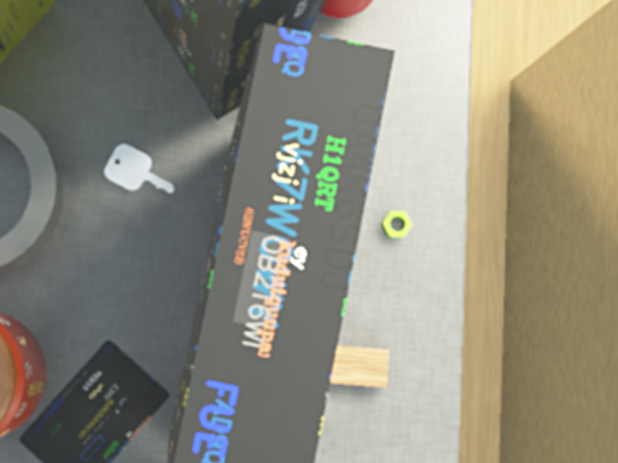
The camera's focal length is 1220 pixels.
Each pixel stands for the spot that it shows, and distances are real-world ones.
The distance from point <465, 409> to point <226, 107> is 102.7 cm.
The additional distance from the camera to point <465, 409>, beyond point <429, 50>, is 89.0 cm.
Of the two, point <226, 107> and point <269, 196>, the farther is point <226, 107>.
By my estimate, point <607, 113> is 135.2 cm from the camera.
Seen from the camera, point <394, 218> lies at a depth of 80.0 cm.
distance from point <429, 50> to point <394, 218> is roughly 11.4 cm
Along the camera's viewing axis, point <314, 70> is 51.7 cm out.
